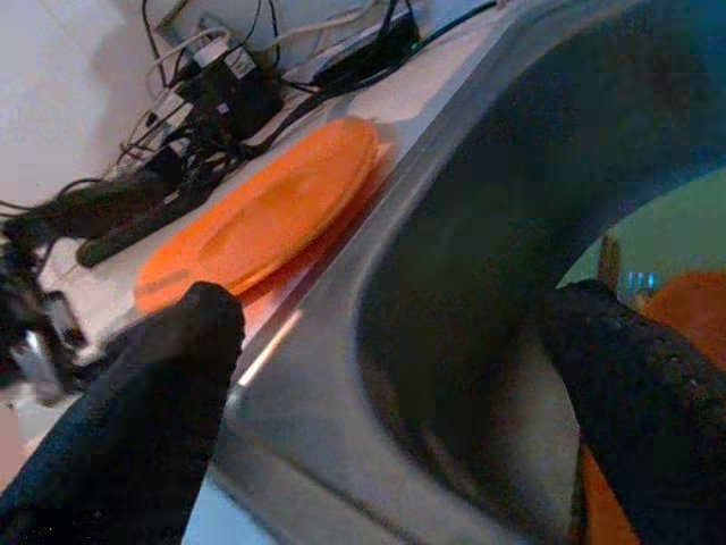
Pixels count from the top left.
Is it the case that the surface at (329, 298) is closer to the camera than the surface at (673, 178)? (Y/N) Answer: Y.
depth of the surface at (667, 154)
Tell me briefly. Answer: 36.0 cm from the camera.
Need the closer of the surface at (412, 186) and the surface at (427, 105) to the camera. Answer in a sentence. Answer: It looks like the surface at (412, 186) is nearer.
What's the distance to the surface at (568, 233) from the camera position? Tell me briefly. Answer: 37.9 cm or so.
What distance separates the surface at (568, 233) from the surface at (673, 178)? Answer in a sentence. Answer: My estimate is 9.4 cm.
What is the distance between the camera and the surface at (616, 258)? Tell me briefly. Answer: Maybe 36.7 cm.
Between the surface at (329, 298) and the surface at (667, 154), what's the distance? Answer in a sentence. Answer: I get 30.8 cm.
